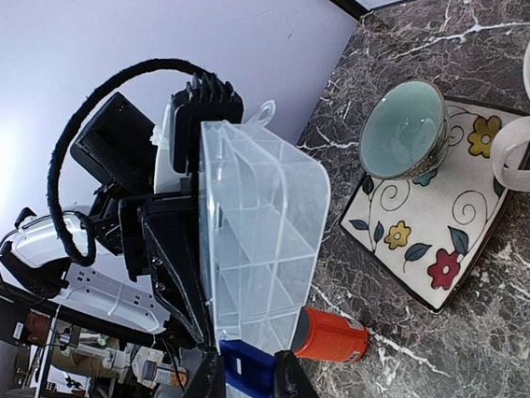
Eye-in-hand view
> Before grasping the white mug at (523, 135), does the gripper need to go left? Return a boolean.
false
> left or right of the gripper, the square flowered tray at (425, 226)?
Confirmed: right.
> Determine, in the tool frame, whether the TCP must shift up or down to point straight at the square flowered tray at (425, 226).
You'd move down.
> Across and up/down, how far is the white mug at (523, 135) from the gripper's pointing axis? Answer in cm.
Go 15.3 centimetres to the right and 6.5 centimetres up.
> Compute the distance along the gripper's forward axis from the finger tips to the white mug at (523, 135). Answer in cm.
7.1 centimetres ahead.
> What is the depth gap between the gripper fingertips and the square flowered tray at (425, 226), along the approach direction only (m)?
Something like 0.199 metres.
